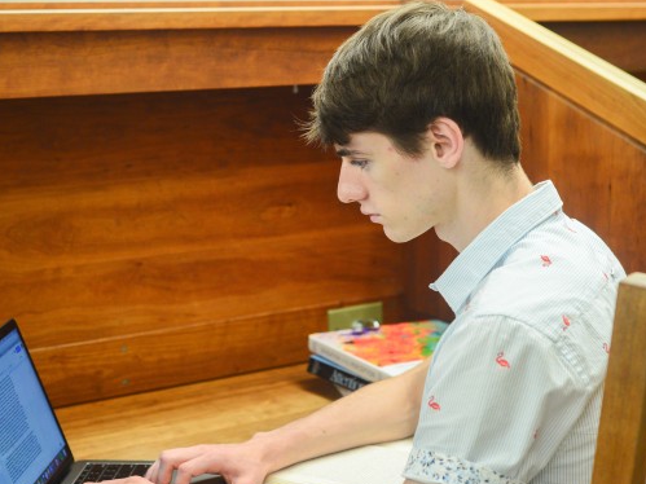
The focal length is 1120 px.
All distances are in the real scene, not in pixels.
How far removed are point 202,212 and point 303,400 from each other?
1.12ft

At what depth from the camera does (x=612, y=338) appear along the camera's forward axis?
2.64 ft

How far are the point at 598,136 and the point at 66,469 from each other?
0.82 m

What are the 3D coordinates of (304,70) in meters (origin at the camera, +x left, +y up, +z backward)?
(0.03, 0.25, -1.63)

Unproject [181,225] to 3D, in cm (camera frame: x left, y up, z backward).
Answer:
(22, 3, -180)

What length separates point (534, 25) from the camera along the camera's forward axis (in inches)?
64.1

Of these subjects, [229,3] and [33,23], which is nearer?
[33,23]

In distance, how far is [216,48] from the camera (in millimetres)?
1552

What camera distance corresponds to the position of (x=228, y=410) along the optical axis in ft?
5.55

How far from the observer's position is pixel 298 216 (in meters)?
1.91

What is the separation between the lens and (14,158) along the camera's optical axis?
164 centimetres

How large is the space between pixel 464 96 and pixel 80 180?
0.80 m

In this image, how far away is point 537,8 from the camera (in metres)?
1.75

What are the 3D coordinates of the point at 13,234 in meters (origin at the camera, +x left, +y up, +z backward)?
(0.45, 0.01, -1.66)

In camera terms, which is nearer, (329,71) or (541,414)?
(541,414)

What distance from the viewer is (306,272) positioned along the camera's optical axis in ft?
6.34

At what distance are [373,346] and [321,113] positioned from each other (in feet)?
2.20

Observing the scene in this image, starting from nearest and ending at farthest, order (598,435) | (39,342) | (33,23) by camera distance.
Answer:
(598,435) < (33,23) < (39,342)

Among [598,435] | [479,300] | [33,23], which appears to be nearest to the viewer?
[598,435]

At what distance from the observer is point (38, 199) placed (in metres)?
1.67

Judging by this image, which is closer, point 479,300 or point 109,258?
point 479,300

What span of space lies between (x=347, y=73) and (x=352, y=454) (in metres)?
0.47

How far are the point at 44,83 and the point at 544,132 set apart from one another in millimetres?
690
